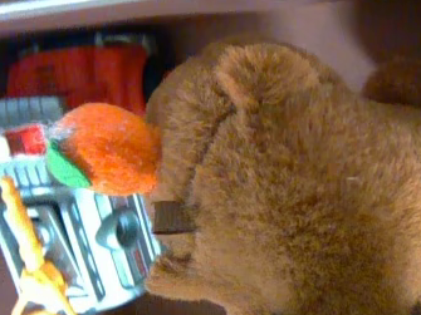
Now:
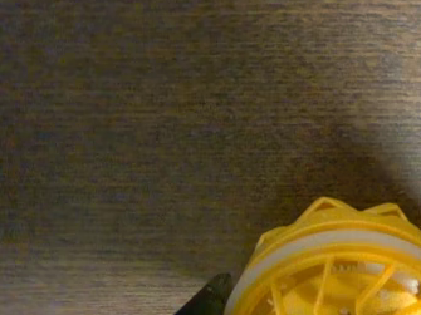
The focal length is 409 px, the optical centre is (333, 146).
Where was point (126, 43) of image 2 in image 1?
out of view
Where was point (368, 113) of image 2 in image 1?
out of view
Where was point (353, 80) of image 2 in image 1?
out of view
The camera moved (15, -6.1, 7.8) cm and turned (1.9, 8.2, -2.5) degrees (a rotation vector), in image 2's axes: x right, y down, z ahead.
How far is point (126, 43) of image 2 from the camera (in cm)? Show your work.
In image 1: out of view, so can't triangulate
Depth ~ 9.0 cm
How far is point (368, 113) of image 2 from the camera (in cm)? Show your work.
In image 1: out of view, so can't triangulate
Depth ~ 9.4 cm
